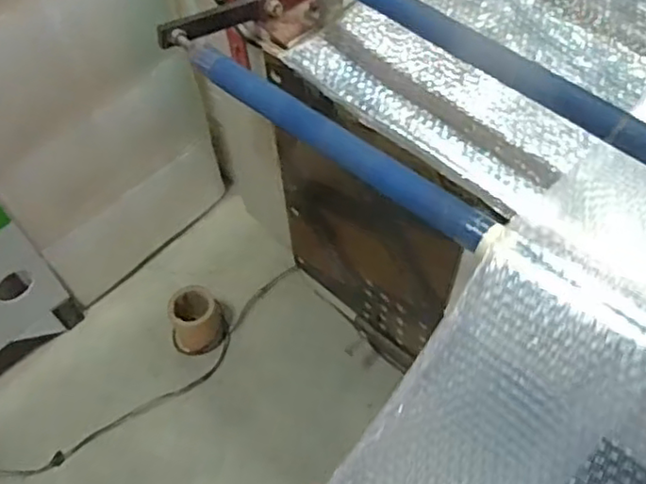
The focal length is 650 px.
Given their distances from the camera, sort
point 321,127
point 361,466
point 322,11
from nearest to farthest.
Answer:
point 361,466 → point 321,127 → point 322,11

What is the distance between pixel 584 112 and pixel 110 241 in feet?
3.58

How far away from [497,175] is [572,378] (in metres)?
0.28

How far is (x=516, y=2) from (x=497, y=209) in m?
0.33

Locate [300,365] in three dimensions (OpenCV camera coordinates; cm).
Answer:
(-4.7, 26.0, 137.1)

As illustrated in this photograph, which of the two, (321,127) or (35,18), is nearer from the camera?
(321,127)

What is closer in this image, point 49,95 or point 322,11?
point 322,11

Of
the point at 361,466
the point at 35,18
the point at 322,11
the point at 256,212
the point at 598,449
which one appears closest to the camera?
the point at 598,449

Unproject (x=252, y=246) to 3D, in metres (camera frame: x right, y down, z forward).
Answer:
(-0.170, 0.010, 1.570)

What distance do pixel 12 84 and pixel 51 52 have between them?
86 mm

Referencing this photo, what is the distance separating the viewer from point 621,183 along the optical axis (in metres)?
0.69

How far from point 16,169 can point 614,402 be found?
107.6 cm

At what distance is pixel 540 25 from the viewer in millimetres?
880

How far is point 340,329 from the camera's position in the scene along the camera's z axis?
136.7 cm

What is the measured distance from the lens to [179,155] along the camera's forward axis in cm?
146.8

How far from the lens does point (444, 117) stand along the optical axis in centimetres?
80.2

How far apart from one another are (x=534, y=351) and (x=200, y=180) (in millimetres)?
1131

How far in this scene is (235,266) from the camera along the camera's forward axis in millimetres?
1578

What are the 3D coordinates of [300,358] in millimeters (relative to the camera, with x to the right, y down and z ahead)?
(-47, 245, 1373)

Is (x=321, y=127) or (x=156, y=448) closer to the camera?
(x=321, y=127)

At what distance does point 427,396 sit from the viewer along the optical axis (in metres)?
0.62

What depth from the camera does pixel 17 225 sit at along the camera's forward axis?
1267 mm

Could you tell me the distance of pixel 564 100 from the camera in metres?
0.70
